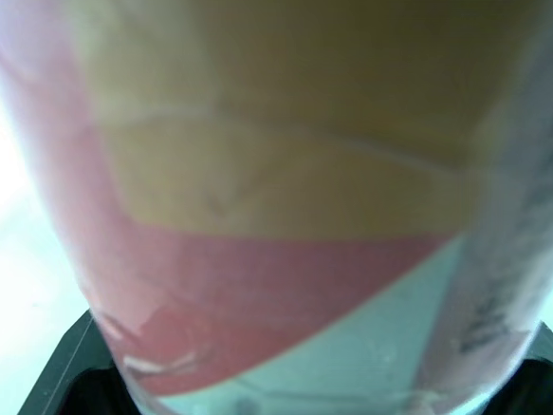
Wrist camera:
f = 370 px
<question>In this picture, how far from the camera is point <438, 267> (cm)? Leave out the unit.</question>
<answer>5.2</answer>
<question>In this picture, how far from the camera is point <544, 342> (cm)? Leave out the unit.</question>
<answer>6.2</answer>
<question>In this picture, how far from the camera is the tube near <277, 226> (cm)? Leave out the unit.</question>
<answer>4.9</answer>
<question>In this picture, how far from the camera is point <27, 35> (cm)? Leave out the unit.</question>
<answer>6.7</answer>
